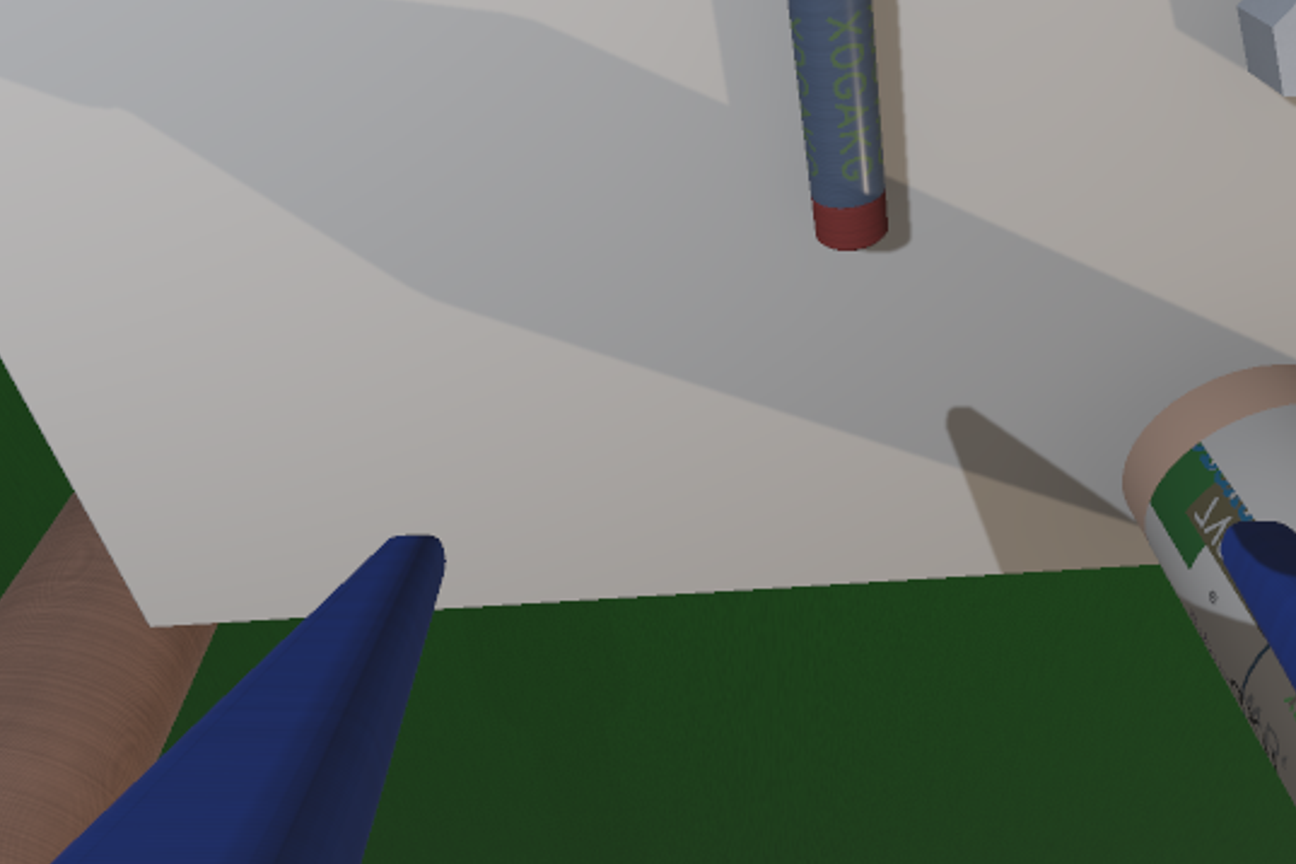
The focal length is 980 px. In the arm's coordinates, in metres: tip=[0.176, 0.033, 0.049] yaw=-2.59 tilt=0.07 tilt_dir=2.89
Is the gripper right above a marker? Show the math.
Marker: pixel (831, 3)
Going straight down, the gripper lands at: (735, 75)
Offset right in the picture: about 0.015 m
Offset up in the picture: about 0.017 m
Picture right, in the arm's axes = (cos(yaw), sin(yaw)) = (cos(-2.59), sin(-2.59)) = (-0.852, -0.524)
Picture up, in the arm's axes = (-sin(yaw), cos(yaw)) = (0.524, -0.852)
Move = offset right * picture right + offset up * picture up = 0.015 * (-0.852, -0.524) + 0.017 * (0.524, -0.852) = (-0.004, -0.022) m
Target = tip + move = (0.176, 0.033) + (-0.004, -0.022) = (0.172, 0.011) m
Length of the move = sqrt((-0.004)^2 + (-0.022)^2) = 0.022 m
Lined up (within 0.02 m)? 0.022 >= 0.02, so no
